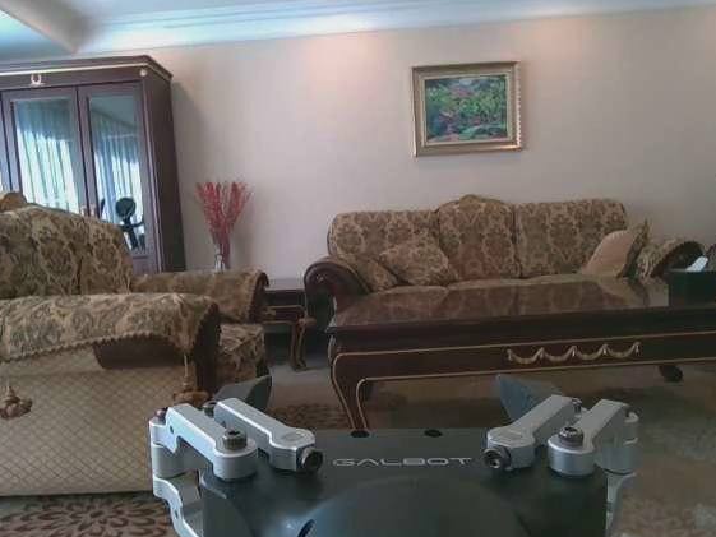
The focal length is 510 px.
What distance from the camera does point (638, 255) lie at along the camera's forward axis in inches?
116.97

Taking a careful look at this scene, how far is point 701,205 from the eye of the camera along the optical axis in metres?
3.723

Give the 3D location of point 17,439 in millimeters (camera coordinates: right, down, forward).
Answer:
(-1065, 535, 1562)

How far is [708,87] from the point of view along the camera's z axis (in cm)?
366.7

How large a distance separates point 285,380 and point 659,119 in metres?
3.273

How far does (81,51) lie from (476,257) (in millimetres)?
3297

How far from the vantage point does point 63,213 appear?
77.41 inches

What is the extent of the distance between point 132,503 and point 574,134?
11.826 feet

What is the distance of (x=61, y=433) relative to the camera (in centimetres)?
155.9

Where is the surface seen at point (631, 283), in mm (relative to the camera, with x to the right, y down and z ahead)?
(1294, 73, 2365)

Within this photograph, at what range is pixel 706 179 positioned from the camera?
3710 mm

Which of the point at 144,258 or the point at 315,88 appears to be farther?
the point at 315,88

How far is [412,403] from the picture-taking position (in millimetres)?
2375

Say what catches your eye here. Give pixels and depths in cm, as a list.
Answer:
- worktop (550, 323): 170.3 cm

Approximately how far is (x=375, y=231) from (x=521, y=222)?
1010mm

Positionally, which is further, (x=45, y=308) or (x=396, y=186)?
(x=396, y=186)

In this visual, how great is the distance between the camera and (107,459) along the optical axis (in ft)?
5.115

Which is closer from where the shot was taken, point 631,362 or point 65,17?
point 631,362
